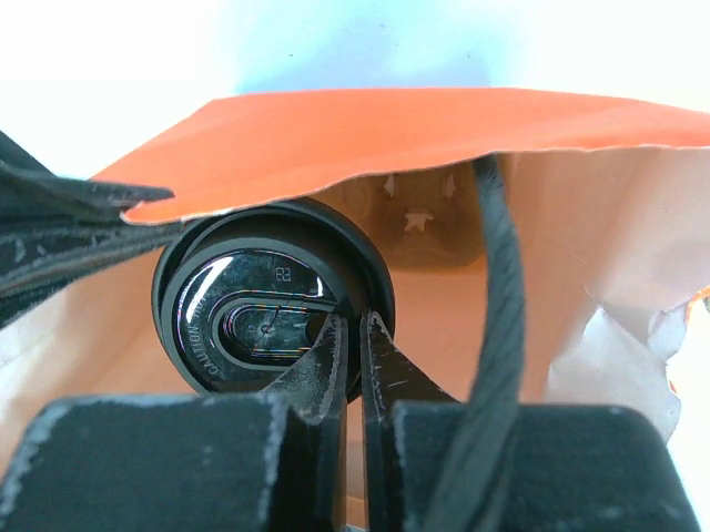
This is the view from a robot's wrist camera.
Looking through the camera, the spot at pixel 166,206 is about 103mm away.
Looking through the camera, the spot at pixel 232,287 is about 146mm away.
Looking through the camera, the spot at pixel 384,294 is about 155mm away.
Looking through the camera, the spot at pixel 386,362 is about 96mm away.
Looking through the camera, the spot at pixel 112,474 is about 31mm away.
